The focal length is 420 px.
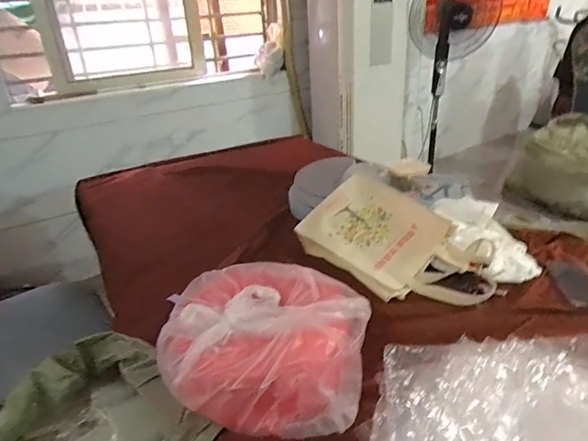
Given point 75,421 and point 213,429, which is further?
point 75,421

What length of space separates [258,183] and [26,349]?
1.039 metres

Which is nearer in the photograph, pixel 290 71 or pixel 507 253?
pixel 507 253

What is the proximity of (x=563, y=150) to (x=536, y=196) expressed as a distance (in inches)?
10.50

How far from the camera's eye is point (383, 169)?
1.145 metres

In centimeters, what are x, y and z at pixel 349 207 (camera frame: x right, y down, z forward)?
(13.4, -3.2, 102.7)

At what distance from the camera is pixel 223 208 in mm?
1751

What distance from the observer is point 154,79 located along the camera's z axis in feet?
6.913

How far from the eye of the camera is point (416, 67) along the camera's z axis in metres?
2.444

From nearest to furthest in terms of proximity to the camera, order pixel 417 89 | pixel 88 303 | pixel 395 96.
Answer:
pixel 88 303 < pixel 395 96 < pixel 417 89

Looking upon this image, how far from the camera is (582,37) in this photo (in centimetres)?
225.2

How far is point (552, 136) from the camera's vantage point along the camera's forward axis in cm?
226.8

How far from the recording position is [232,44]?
219.9 centimetres

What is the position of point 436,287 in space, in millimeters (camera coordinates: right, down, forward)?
(299, 141, 888)

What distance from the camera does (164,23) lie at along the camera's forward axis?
204.1 cm

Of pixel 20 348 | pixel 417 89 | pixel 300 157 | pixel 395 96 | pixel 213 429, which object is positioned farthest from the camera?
pixel 417 89

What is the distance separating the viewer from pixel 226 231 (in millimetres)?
1819

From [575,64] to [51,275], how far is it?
112.69 inches

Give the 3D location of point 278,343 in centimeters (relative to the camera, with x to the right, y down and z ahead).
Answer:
(-2.2, 17.8, 61.3)

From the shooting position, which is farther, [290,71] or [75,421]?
[290,71]

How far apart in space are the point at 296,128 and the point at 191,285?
1818 millimetres

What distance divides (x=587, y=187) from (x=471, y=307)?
164.0 cm

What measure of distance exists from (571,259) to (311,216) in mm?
584
